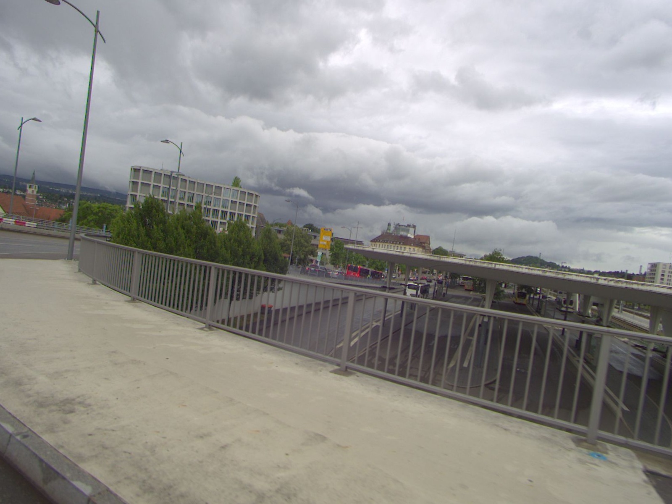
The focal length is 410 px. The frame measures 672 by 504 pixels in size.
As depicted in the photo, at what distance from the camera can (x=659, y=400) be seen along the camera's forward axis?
98.1 ft

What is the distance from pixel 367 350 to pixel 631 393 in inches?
761

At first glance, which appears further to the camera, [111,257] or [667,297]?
[667,297]

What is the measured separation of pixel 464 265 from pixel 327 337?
14.3 m

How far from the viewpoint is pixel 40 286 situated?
860cm

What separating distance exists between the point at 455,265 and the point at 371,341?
39.3 ft

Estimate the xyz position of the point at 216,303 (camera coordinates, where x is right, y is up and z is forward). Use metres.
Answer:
(-1.81, -0.75, 6.23)

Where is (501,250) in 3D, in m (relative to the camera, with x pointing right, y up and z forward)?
(28.28, 0.30, 71.09)

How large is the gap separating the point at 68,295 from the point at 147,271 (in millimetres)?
1790

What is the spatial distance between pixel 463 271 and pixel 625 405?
13.1 m

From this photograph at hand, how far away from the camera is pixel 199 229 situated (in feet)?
81.7

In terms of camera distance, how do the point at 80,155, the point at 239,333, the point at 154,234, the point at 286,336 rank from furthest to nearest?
the point at 286,336 → the point at 239,333 → the point at 154,234 → the point at 80,155

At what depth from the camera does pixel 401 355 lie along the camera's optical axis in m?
32.9

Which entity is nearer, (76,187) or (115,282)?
(115,282)

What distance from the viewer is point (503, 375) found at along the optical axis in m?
30.9

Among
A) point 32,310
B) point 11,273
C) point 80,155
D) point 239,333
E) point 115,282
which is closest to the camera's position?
point 32,310

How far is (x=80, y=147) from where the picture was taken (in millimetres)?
14625

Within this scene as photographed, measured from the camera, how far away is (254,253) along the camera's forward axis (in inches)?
1227

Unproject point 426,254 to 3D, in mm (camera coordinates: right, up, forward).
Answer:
(6460, -165, 29503)

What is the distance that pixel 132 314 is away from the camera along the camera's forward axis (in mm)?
6773

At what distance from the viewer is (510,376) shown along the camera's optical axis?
30.8 metres

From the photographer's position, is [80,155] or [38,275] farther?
[80,155]

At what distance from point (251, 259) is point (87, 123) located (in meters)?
17.2
